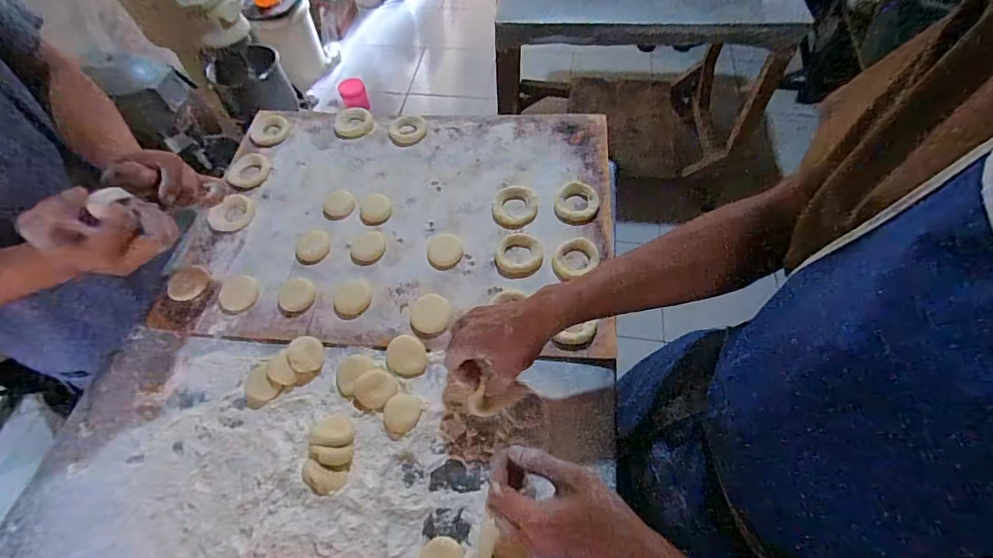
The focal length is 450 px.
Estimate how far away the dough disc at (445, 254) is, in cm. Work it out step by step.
Edges: (426, 251), (464, 251)
Actual size ≈ 5.0 cm
Size in pixels = 464 − 426 = 38 px
Depth = focal length × actual size ÷ size in pixels = 450 × 5.0 ÷ 38 = 59.2 cm
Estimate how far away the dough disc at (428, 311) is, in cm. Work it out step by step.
Edges: (408, 313), (452, 313)
Actual size ≈ 5.5 cm
Size in pixels = 452 − 408 = 44 px
Depth = focal length × actual size ÷ size in pixels = 450 × 5.5 ÷ 44 = 56.2 cm
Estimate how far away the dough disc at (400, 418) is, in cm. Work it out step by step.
Edges: (401, 392), (401, 437)
Actual size ≈ 5.0 cm
Size in pixels = 437 − 392 = 45 px
Depth = focal length × actual size ÷ size in pixels = 450 × 5.0 ÷ 45 = 50.0 cm
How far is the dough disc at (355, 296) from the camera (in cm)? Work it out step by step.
Edges: (332, 299), (372, 299)
Actual size ≈ 5.1 cm
Size in pixels = 372 − 332 = 40 px
Depth = focal length × actual size ÷ size in pixels = 450 × 5.1 ÷ 40 = 57.4 cm
